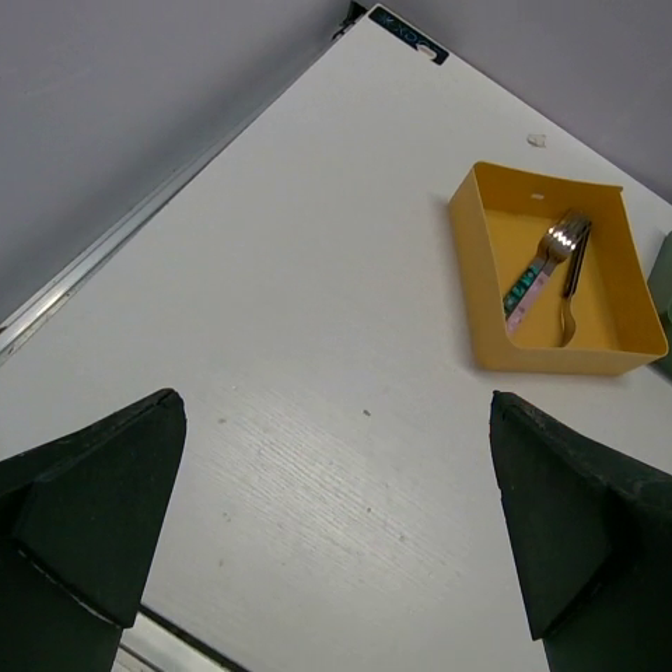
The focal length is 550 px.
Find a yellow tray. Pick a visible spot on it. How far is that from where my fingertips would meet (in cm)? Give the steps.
Where the fingertips would meet: at (334, 403), depth ~ 14.9 cm
Yellow tray: at (503, 209), depth ~ 60.8 cm
Forward = object depth - fingertip depth = 60.8 - 14.9 = 45.9 cm
Right of the fingertips ~ 17.0 cm
Down from the fingertips ~ -16.3 cm
Total distance = sqrt(forward**2 + right**2 + down**2) = sqrt(45.9**2 + 17.0**2 + (-16.3)**2) = 51.6 cm
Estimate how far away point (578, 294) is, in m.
0.60
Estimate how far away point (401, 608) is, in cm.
41.4
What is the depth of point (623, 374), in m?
0.57
